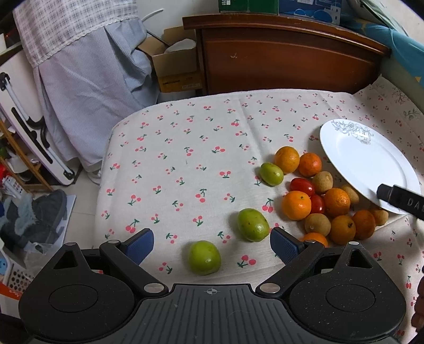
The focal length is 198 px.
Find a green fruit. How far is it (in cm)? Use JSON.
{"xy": [204, 257], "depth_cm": 16.3}
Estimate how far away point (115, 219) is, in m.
0.216
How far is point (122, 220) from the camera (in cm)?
21.5
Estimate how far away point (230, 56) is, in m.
0.357
